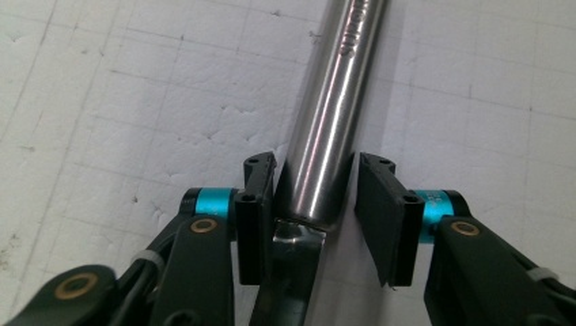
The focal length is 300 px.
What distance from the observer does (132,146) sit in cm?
11.2

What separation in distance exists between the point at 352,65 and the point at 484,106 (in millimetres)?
58

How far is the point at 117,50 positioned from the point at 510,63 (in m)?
0.161

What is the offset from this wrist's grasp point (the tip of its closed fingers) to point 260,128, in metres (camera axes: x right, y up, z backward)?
(-0.021, 0.020, -0.001)

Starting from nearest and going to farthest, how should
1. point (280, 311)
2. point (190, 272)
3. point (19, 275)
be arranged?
point (190, 272) → point (280, 311) → point (19, 275)

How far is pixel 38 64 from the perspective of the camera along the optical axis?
118 millimetres

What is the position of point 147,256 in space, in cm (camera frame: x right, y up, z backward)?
(-3.0, -2.1, -6.4)

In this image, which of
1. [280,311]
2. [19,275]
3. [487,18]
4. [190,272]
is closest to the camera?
[190,272]

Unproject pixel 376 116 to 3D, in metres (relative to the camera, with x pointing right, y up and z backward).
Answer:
(0.035, 0.018, -0.115)

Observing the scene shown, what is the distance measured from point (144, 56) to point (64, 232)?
74mm

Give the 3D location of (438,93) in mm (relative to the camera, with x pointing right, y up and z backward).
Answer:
(60, 27, -117)

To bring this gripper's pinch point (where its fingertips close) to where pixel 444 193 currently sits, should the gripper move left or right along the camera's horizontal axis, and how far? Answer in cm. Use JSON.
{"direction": "right", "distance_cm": 3.0}

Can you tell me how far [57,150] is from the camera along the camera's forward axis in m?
0.111

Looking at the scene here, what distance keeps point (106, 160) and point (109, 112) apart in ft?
0.064

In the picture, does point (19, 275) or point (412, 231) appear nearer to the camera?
point (412, 231)

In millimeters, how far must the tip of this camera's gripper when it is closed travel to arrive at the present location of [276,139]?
21

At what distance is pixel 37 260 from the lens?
104 mm

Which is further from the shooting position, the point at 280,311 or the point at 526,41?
the point at 526,41

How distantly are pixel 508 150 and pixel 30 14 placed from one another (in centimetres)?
20.1

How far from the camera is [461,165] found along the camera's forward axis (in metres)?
0.112

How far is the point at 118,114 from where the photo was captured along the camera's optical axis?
0.114 metres

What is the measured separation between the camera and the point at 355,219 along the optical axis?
107mm

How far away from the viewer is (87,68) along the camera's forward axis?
0.118 m

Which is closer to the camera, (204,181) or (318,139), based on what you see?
(318,139)

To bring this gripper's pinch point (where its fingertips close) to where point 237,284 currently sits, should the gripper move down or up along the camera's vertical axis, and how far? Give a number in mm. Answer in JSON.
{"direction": "down", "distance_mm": 32}

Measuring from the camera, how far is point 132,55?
0.119m

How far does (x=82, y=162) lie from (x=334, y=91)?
0.098 metres
